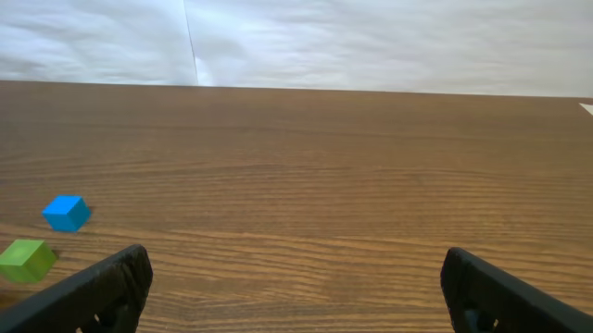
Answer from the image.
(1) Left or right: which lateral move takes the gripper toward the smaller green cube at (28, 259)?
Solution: left
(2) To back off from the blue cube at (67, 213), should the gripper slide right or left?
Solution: right
